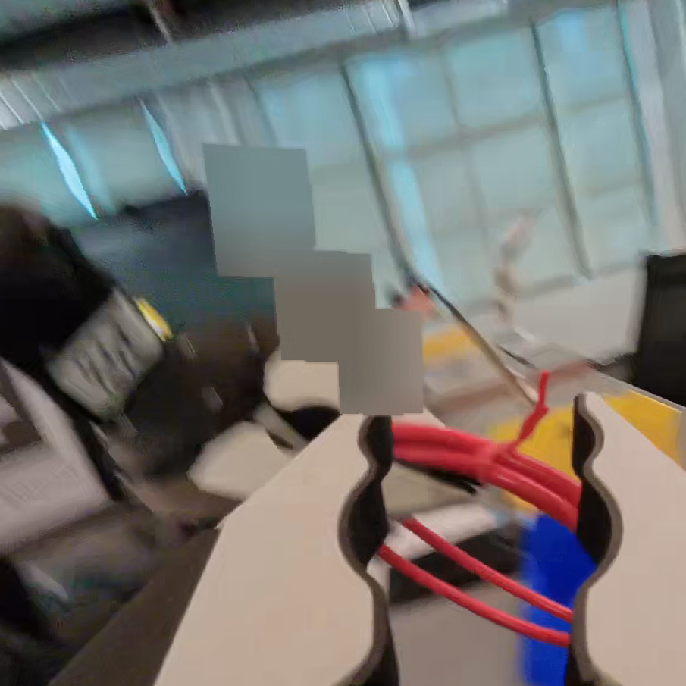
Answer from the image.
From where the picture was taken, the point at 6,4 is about 3500 millimeters away.
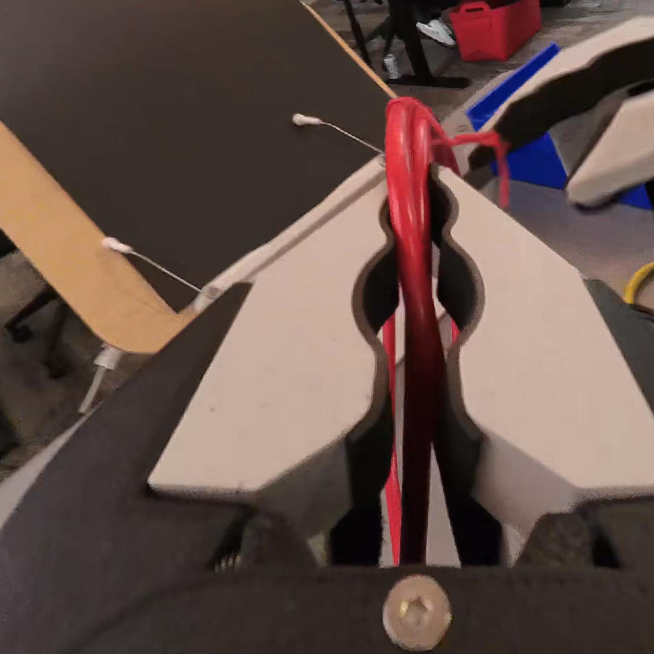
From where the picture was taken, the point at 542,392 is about 73 millimeters away.
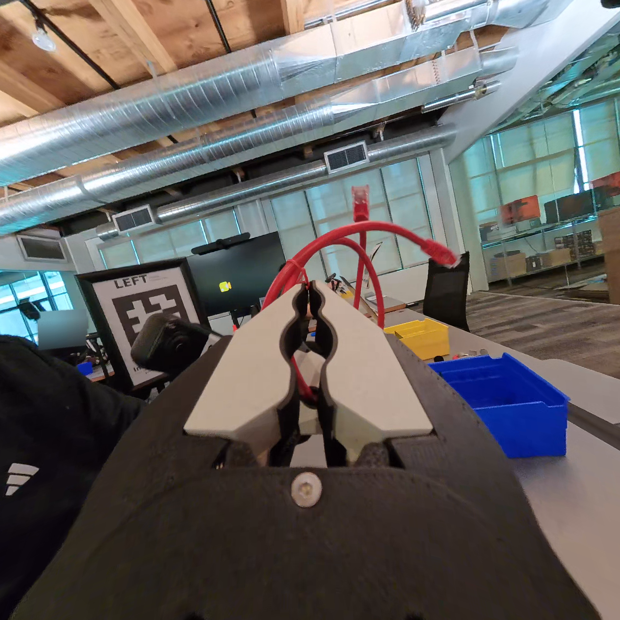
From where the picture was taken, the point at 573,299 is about 3115 millimeters away.
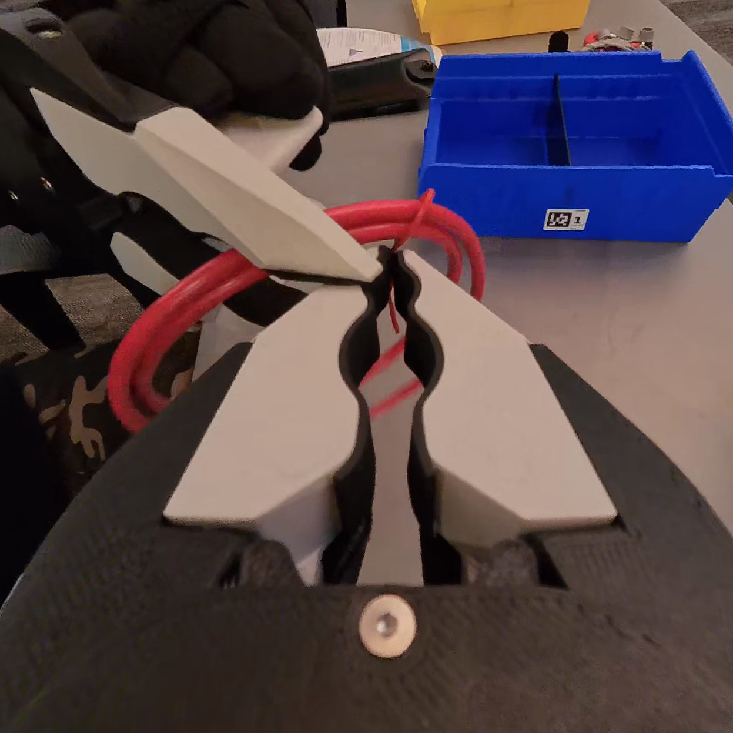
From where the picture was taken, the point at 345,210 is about 128 millimeters away.
